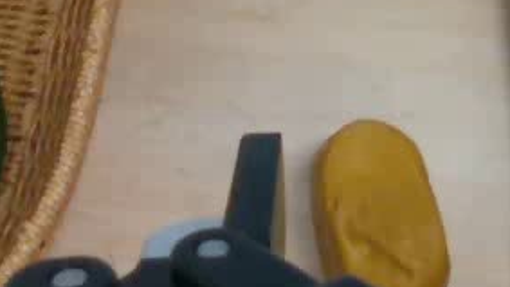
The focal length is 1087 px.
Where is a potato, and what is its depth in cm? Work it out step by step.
Location: (380, 217)
Endpoints: (316, 231), (441, 213)
Span in the image = √((441 - 316)² + (231 - 213)²) = 126 px
Real span ≈ 5.1 cm
Depth = focal length · real span / span in the image = 1087 · 5.1 / 126 = 44.0 cm
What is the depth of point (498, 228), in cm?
48.0
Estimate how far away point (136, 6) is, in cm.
53.1
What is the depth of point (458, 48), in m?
0.517
